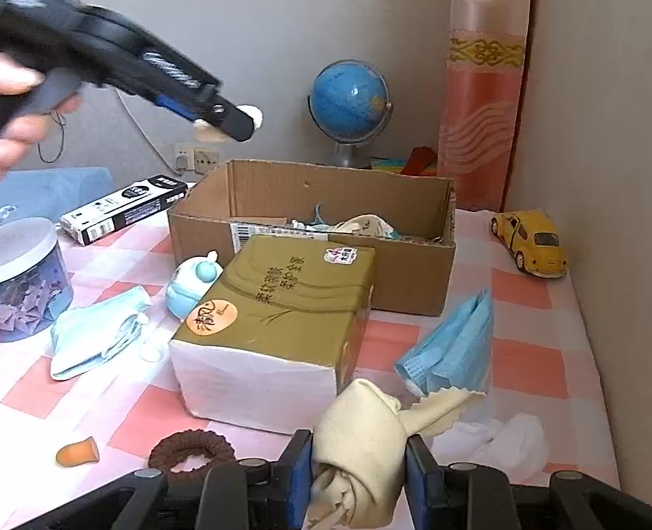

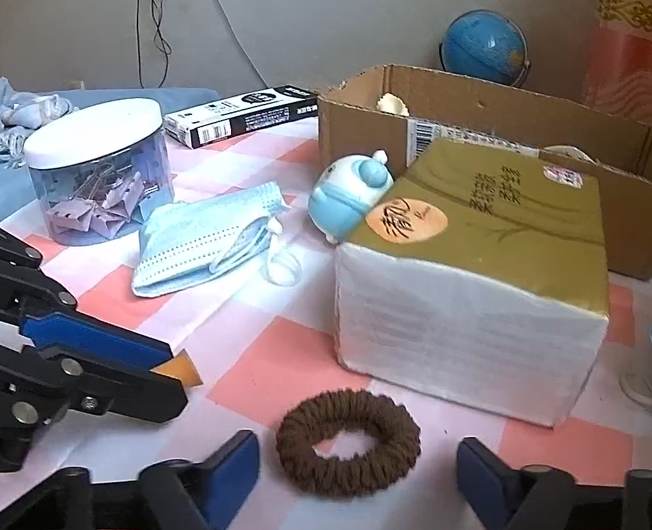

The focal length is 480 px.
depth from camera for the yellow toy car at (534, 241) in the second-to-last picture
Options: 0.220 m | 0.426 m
0.426 m
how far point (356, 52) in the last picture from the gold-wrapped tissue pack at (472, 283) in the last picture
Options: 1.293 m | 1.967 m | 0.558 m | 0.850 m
1.293 m
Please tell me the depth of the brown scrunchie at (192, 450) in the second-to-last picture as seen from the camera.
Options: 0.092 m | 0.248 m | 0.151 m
0.248 m
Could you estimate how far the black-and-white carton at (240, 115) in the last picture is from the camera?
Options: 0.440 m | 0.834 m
0.440 m
